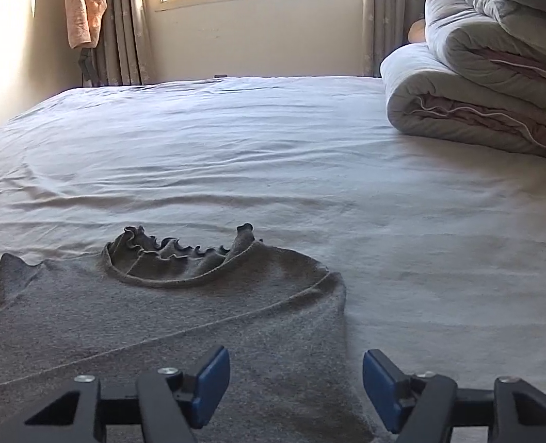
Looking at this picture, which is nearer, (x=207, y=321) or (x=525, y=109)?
(x=207, y=321)

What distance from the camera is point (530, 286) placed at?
273 mm

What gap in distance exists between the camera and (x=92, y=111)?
44.21 inches

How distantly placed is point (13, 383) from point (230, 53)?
2499 mm

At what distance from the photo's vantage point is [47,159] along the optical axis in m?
0.675

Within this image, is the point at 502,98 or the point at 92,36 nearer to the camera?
the point at 502,98

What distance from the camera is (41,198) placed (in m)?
0.499

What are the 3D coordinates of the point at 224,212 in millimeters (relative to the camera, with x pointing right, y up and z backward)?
(-52, 10, -414)

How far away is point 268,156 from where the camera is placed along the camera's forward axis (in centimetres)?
57.1

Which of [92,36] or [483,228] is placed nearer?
[483,228]

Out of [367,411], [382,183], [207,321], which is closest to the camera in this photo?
[367,411]

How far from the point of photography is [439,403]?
72mm

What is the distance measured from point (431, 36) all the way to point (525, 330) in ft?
2.571

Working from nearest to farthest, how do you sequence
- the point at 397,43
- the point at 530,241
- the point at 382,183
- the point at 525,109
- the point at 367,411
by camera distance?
the point at 367,411 → the point at 530,241 → the point at 382,183 → the point at 525,109 → the point at 397,43

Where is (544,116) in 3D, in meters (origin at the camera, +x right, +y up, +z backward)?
(0.481, 0.205, -0.545)

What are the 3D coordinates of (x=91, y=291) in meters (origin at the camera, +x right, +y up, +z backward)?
(-0.155, -0.056, -0.296)

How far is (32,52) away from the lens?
76.39 inches

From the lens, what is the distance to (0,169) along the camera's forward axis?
68.7cm

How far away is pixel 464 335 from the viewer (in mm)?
235

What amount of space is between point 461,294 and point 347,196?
0.190 m

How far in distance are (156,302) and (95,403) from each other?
8.61 inches

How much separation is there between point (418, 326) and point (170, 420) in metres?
0.221

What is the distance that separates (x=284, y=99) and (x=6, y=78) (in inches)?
74.59
